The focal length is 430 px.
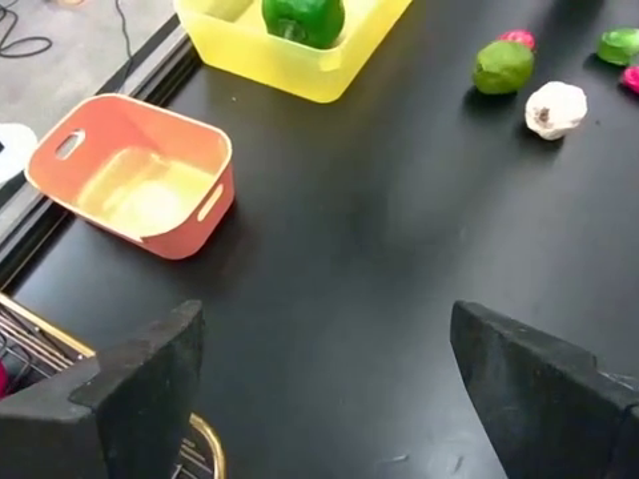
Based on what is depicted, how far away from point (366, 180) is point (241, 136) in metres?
0.128

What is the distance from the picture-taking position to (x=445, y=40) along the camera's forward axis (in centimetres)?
45.8

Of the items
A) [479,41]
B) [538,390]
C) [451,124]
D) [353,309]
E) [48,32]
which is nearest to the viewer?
[538,390]

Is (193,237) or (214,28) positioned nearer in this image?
(193,237)

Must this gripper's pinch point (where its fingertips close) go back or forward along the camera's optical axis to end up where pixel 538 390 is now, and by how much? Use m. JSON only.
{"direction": "back", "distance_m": 0.034}

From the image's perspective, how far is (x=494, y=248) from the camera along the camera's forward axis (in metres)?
0.336

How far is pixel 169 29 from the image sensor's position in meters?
1.880

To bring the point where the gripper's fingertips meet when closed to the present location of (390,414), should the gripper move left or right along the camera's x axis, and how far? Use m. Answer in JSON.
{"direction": "right", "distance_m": 0.043}

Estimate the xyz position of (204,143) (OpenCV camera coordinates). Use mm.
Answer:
(-94, -78, 344)

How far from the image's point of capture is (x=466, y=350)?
10.0cm

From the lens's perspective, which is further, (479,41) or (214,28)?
(479,41)

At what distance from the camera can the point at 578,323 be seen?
0.305 meters

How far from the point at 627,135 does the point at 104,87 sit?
1.825 metres

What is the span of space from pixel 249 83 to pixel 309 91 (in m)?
0.071

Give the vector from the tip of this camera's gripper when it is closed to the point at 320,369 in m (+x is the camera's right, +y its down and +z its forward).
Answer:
(-0.003, 0.069, 0.186)

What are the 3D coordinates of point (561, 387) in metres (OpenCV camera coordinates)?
(0.038, 0.023, 0.070)

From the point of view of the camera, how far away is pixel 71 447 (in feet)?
0.169

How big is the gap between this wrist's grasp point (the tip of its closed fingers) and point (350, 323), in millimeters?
206

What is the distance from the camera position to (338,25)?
17.07 inches

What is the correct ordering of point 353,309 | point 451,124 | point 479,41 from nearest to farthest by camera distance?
point 353,309 → point 451,124 → point 479,41

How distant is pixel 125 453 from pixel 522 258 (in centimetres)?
32.2

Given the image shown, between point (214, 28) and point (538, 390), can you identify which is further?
point (214, 28)

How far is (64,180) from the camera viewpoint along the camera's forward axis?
1.148 ft

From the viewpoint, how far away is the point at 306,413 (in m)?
0.282

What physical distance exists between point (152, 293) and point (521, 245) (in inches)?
11.24

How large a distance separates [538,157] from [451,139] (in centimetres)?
7.2

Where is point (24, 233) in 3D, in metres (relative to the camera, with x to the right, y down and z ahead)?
(-0.246, -0.005, 0.341)
